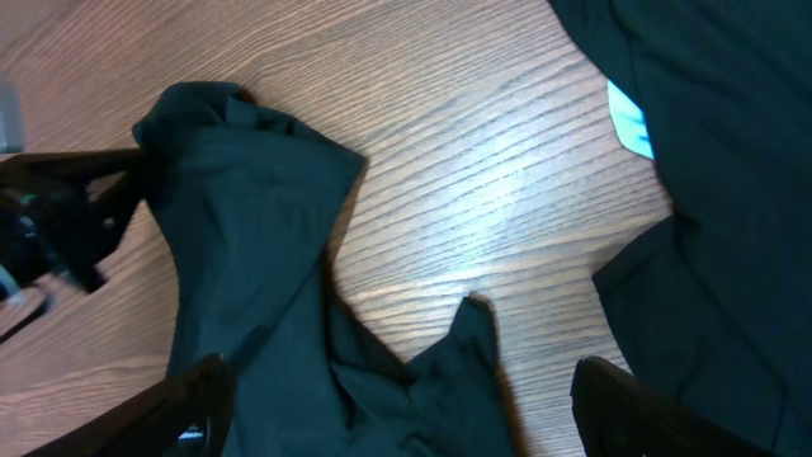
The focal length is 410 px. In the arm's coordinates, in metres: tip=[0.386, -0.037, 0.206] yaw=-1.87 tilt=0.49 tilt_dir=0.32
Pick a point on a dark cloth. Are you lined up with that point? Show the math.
Dark cloth: pixel (706, 284)
Going straight down, the gripper lands at: (490, 264)
Offset right in the image ≈ 0.130 m
Offset up in the image ≈ -0.005 m
Image right, in the arm's axes = (cos(yaw), sin(yaw)) = (cos(-1.87), sin(-1.87)) = (-0.295, -0.956)
Image up, in the arm's axes = (-sin(yaw), cos(yaw)) = (0.956, -0.295)
Move = offset right × image right + offset up × image up = 0.130 × (-0.295, -0.956) + (-0.005) × (0.956, -0.295) = (-0.043, -0.123) m
Target = tip + move = (0.386, -0.037) + (-0.043, -0.123) = (0.343, -0.160) m
Length of the move = √((-0.043)² + (-0.123)²) = 0.130 m
Lined up (within 0.02 m)? 0.130 ≥ 0.02, so no
